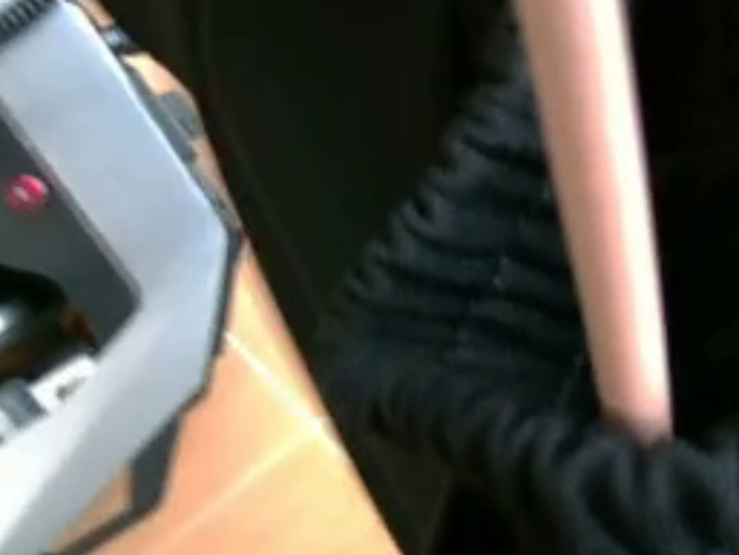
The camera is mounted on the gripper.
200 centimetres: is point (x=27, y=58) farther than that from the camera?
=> no
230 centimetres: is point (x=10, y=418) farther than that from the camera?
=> no
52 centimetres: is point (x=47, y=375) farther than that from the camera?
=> yes
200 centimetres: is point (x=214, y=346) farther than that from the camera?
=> no
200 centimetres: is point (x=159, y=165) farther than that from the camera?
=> no
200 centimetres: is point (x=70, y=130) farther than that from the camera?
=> no
